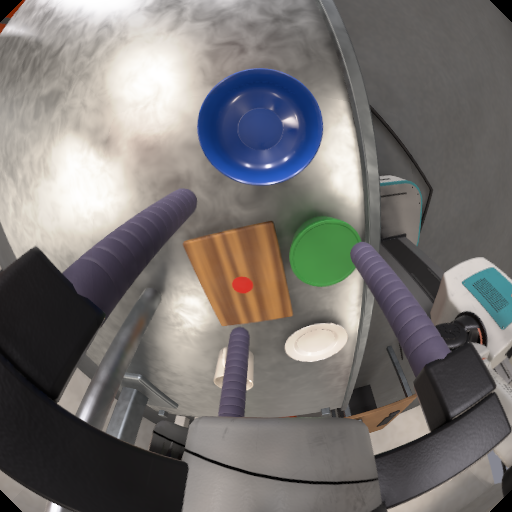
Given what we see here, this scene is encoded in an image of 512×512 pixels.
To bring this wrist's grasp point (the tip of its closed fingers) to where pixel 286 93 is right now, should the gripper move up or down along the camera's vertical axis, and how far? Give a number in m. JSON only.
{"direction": "up", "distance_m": 0.247}

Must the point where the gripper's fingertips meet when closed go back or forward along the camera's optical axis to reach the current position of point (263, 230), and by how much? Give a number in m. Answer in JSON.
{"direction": "forward", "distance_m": 0.227}

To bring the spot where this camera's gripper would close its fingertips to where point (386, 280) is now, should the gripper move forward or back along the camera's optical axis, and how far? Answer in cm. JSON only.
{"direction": "back", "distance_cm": 5.3}

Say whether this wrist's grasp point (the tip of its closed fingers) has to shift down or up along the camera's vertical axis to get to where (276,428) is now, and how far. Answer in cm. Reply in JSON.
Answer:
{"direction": "down", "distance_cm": 2.4}

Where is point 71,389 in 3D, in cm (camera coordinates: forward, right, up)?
(244.6, -380.4, -275.2)

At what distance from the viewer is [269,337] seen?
0.54 meters

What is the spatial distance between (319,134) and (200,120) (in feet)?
0.53

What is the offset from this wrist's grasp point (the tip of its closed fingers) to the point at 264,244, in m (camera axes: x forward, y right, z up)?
(0.241, 0.011, 0.029)

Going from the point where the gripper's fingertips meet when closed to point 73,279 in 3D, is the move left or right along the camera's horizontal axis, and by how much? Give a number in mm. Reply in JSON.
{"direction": "left", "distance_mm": 45}

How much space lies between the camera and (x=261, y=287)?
43.1 centimetres

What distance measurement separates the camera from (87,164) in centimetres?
31.1

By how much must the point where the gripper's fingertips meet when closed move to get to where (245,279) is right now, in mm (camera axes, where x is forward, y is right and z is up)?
(280, -26, -40)

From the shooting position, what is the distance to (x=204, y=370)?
647mm

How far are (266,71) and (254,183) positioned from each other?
6.41 inches

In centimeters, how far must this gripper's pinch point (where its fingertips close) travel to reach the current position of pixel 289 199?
24.3

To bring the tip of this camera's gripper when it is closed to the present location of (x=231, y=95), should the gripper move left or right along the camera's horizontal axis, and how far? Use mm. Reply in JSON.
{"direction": "left", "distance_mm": 41}

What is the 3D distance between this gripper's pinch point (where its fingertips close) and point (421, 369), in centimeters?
11.0

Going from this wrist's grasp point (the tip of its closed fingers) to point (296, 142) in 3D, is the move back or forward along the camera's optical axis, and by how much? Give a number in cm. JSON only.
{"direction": "forward", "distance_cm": 14.5}

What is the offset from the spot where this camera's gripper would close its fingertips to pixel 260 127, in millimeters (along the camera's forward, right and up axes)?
(146, 2, 210)
